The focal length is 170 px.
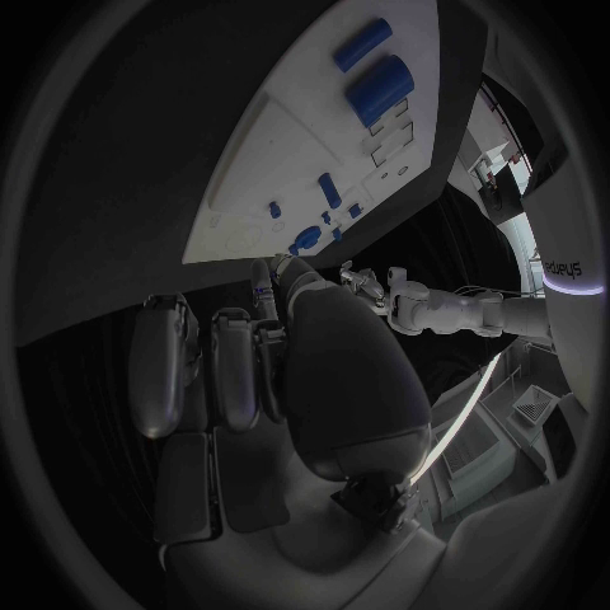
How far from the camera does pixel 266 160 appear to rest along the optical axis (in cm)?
13.4

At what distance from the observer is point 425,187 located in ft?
1.32

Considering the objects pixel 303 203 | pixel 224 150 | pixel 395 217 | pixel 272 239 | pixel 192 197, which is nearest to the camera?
pixel 224 150

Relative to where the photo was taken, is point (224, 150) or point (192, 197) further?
point (192, 197)

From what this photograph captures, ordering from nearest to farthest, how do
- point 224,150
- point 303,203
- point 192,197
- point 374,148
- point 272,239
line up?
point 224,150 → point 192,197 → point 374,148 → point 303,203 → point 272,239

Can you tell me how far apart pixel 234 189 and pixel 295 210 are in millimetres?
112

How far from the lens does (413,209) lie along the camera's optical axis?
56.1 cm

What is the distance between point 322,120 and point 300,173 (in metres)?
0.05

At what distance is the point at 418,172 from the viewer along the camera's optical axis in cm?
29.8

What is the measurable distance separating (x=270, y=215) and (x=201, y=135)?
12.2cm

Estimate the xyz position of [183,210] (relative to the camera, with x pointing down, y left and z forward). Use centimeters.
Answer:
(-8.1, 12.6, 14.8)

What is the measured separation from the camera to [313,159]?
0.16 meters

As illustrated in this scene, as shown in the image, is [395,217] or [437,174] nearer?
[437,174]

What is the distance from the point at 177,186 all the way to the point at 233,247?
0.13 m

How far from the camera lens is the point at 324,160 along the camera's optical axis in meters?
0.17

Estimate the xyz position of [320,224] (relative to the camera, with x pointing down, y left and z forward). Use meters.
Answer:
(-0.132, -0.041, 0.336)

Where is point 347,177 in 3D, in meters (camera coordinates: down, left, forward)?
(-0.158, -0.072, 0.233)

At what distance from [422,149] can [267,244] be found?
1.096 ft

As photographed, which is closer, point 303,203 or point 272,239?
point 303,203

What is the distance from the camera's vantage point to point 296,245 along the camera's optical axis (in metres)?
0.35

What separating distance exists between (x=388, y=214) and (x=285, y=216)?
41.1 cm

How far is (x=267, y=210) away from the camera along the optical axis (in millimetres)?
199

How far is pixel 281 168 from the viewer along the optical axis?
151 mm
